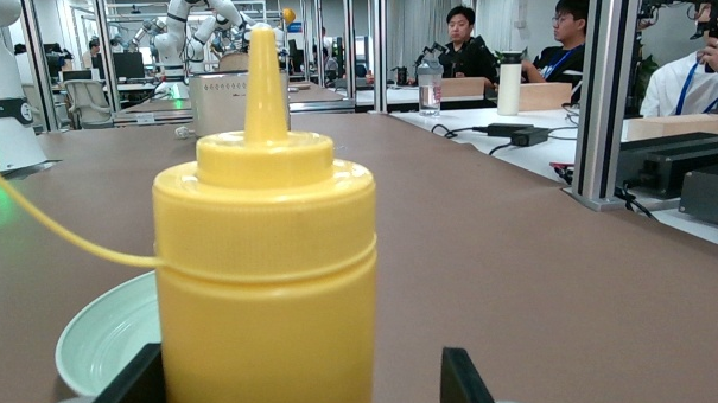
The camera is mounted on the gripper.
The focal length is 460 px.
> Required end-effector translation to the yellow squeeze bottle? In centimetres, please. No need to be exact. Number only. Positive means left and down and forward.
[1, -6, -6]
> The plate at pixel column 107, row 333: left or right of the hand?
left
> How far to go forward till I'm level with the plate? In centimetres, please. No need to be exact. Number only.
16
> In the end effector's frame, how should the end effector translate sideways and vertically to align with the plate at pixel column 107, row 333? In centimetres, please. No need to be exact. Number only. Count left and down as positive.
[16, 6]
